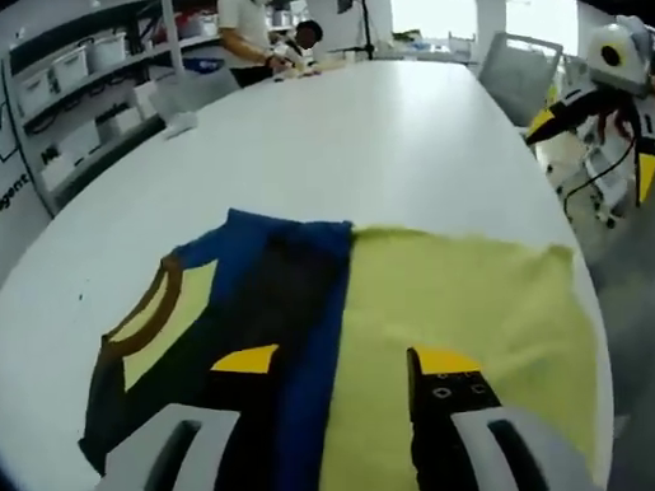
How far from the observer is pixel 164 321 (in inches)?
8.57

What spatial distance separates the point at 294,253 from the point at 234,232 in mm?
84

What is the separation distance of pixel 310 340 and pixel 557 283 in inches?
8.68

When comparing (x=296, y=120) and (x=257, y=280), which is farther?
(x=296, y=120)

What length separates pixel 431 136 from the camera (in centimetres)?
43.1

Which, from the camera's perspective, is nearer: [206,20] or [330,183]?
[330,183]

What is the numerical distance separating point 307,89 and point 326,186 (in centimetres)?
73.9

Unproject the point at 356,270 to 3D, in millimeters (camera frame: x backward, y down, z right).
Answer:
(-237, 22, 26)

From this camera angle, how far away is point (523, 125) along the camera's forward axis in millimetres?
652

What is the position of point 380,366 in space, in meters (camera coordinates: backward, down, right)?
(-0.171, 0.084, 0.035)

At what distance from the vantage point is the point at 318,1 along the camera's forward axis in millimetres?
3641

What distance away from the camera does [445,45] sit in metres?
3.689

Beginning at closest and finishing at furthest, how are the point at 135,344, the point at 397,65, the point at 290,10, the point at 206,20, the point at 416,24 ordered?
the point at 135,344 → the point at 397,65 → the point at 206,20 → the point at 290,10 → the point at 416,24

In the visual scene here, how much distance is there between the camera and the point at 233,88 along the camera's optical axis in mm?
1234

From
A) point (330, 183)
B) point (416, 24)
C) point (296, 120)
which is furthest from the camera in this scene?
point (416, 24)

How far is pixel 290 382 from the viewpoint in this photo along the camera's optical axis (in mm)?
168

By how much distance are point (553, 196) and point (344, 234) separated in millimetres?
294

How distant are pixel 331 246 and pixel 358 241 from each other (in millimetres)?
29

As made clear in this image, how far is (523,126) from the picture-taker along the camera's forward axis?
0.649 meters

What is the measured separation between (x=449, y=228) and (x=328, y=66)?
4.785 feet

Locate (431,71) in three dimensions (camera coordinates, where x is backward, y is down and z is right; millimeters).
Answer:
(-1013, -816, 480)

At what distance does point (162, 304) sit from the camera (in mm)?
230

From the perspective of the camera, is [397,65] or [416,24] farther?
[416,24]
